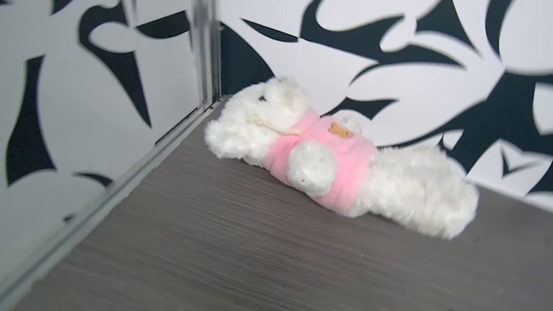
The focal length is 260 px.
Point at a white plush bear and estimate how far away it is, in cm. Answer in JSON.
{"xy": [404, 185], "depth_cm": 26.7}
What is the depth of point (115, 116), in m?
0.34
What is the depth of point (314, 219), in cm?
33.3
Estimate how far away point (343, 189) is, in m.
0.28
